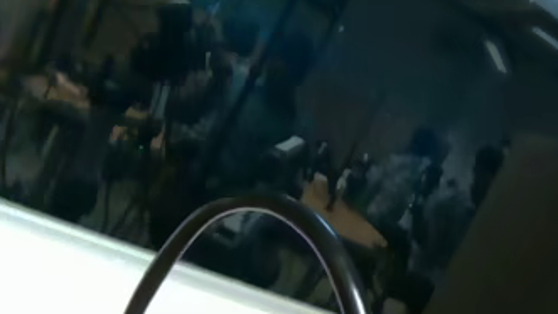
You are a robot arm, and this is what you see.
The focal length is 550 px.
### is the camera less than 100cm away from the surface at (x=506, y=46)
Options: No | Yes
Yes

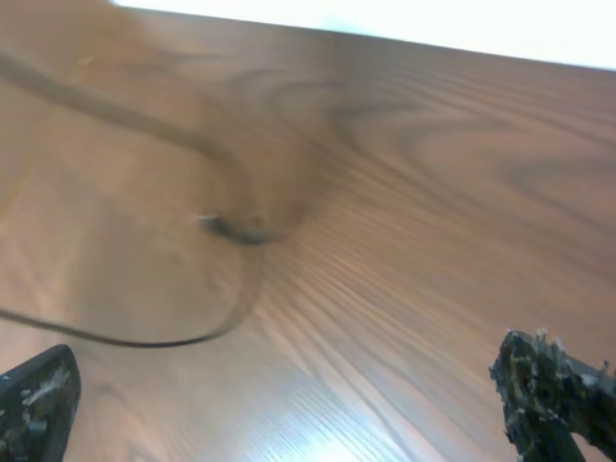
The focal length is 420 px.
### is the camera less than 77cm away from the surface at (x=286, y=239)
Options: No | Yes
Yes

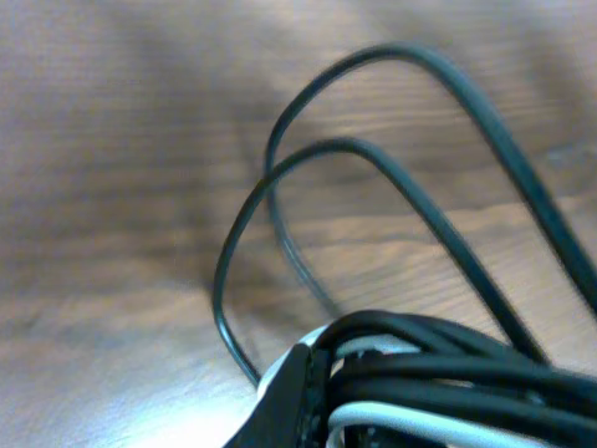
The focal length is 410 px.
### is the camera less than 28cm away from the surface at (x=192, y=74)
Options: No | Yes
Yes

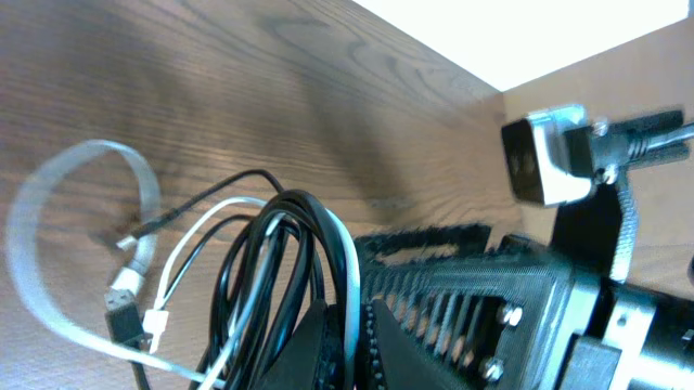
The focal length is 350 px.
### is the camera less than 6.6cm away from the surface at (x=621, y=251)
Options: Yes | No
No

